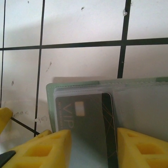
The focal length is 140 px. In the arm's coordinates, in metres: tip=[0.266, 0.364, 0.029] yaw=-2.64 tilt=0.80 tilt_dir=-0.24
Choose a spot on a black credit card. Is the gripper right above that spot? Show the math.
Black credit card: pixel (90, 115)
Going straight down, the gripper lands at: (100, 133)
Offset right in the image ≈ -0.007 m
Offset up in the image ≈ 0.012 m
Image right, in the arm's axes = (cos(yaw), sin(yaw)) = (cos(-2.64), sin(-2.64)) = (-0.877, -0.481)
Image up, in the arm's axes = (-sin(yaw), cos(yaw)) = (0.481, -0.877)
Move = offset right × image right + offset up × image up = -0.007 × (-0.877, -0.481) + 0.012 × (0.481, -0.877) = (0.012, -0.007) m
New position = tip + move = (0.266, 0.364) + (0.012, -0.007) = (0.278, 0.357) m
Distance to move = √(0.012² + (-0.007)²) = 0.014 m
Lined up (within 0.02 m)? 0.014 < 0.02, so yes
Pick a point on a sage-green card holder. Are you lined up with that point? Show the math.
Sage-green card holder: pixel (50, 105)
Going straight down, the gripper lands at: (100, 133)
Offset right in the image ≈ -0.060 m
Offset up in the image ≈ 0.017 m
Image right, in the arm's axes = (cos(yaw), sin(yaw)) = (cos(-2.64), sin(-2.64)) = (-0.877, -0.481)
Image up, in the arm's axes = (-sin(yaw), cos(yaw)) = (0.481, -0.877)
Move = offset right × image right + offset up × image up = -0.060 × (-0.877, -0.481) + 0.017 × (0.481, -0.877) = (0.061, 0.014) m
New position = tip + move = (0.266, 0.364) + (0.061, 0.014) = (0.327, 0.378) m
Distance to move = √(0.061² + 0.014²) = 0.063 m
Lined up (within 0.02 m)? 0.063 ≥ 0.02, so no
